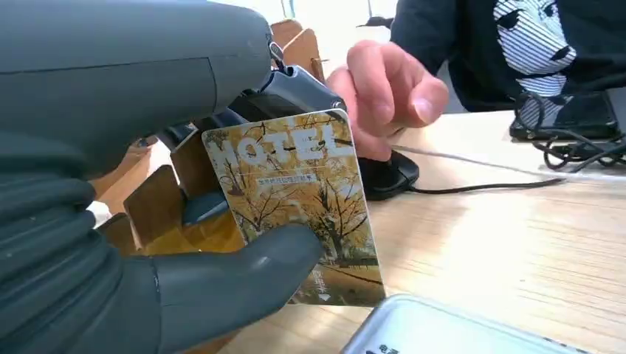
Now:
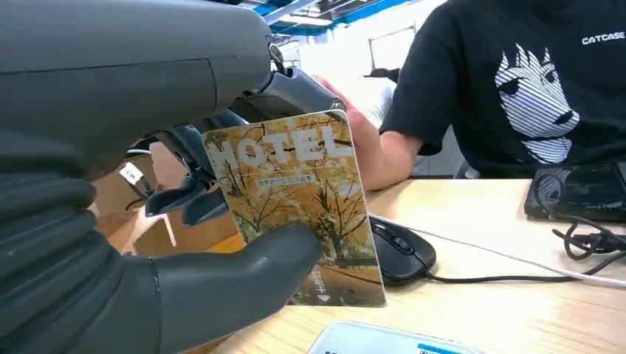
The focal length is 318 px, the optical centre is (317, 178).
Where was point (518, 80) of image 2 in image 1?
[518, 12]
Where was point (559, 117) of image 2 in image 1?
[556, 52]
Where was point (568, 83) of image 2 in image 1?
[568, 17]
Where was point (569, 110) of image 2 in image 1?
[566, 45]
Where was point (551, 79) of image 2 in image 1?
[550, 13]
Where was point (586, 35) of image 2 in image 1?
out of view
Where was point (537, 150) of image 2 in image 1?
[530, 88]
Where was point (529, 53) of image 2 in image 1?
out of view
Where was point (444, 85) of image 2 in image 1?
[440, 19]
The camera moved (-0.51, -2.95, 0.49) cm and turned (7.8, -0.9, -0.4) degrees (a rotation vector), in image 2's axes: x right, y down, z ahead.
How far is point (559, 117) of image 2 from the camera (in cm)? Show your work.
Same point in image 1: (556, 52)
Lens distortion: small
With the camera's turn undone = (556, 52) rotated by (-7.8, 0.9, 0.4) degrees = (554, 100)
Parallax in y = 100 - 117 = -17 px
Pixels from centre = 100 - 178 = -78 px
Depth = (focal length * move down - pixels from centre * move ahead) / parallax = (318 * (-2.95) - (-78) * 0.49) / (-17) = (-938.1 - (-38.22)) / (-17) = -899.88 / (-17) = 52.9 cm
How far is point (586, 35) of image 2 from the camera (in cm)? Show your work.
Same point in image 1: out of view, so can't triangulate
Depth by eye: about 51.4 cm
